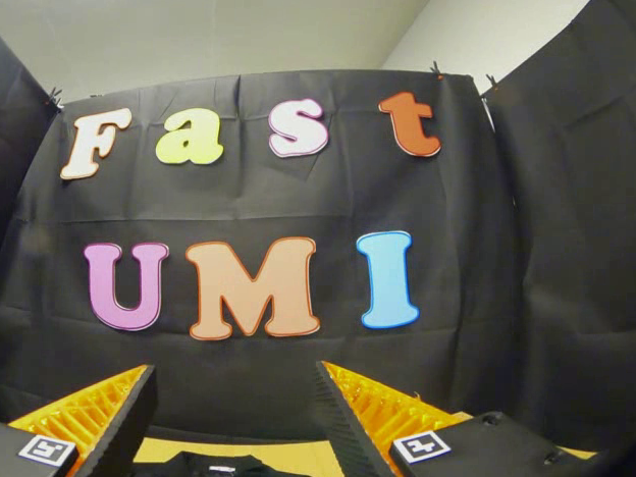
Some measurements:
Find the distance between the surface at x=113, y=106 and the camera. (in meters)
I'd say 1.045m.
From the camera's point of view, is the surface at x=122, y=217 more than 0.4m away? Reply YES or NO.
YES
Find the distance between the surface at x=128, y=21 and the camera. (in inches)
About 63.6in from the camera.
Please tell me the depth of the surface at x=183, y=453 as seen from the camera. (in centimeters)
Roughly 58.1cm from the viewpoint.
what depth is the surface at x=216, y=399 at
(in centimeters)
79.2cm from the camera.
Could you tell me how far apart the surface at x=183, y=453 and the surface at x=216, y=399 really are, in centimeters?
Around 22.3cm, point to point.
